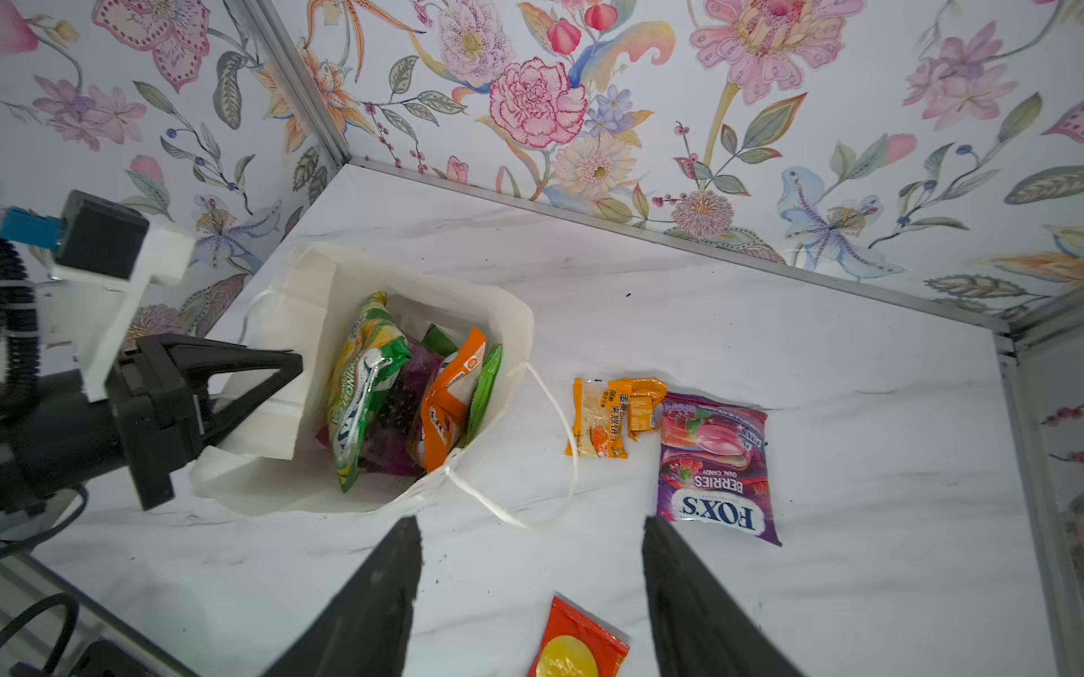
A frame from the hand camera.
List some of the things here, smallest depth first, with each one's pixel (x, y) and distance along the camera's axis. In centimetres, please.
green snack bag: [375, 351], 31.9 cm
green snack bag: [481, 396], 34.1 cm
orange snack bag: [444, 412], 34.5 cm
purple snack bag: [713, 470], 43.7 cm
orange snack bag: [601, 408], 48.8 cm
orange snack bag: [647, 395], 50.3 cm

